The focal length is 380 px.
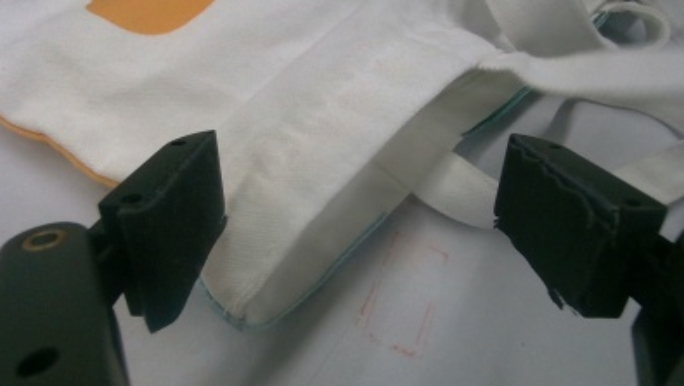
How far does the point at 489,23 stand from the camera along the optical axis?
0.175 metres

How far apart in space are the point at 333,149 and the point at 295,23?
3.02 inches

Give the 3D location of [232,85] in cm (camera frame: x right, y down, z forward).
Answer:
(-4.4, -4.4, 15.2)

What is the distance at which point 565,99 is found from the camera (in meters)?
0.207

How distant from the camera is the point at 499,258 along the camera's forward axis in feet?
0.522

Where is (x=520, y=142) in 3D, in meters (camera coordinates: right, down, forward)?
(0.046, -0.013, 0.096)

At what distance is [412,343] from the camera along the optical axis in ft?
0.457

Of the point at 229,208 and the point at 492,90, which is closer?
the point at 229,208

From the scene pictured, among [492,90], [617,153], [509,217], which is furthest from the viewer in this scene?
[617,153]

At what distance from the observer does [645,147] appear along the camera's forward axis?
19.7 centimetres

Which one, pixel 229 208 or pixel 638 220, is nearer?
pixel 638 220

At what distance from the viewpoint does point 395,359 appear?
0.136 meters

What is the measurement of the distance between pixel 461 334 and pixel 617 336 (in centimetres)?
6.3

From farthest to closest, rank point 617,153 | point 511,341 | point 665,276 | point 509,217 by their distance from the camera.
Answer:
point 617,153
point 511,341
point 509,217
point 665,276

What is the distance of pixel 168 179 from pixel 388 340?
9.9 cm

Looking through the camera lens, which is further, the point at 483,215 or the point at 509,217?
the point at 483,215

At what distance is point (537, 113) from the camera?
0.656 feet

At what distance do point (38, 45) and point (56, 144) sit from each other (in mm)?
46

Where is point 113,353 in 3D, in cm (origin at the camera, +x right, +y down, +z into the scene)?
(-3.1, 2.2, 5.0)

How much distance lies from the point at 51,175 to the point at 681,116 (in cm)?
30.9

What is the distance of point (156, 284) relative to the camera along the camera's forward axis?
7.4cm

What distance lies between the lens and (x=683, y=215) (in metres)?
0.180

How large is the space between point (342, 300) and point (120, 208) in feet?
0.307
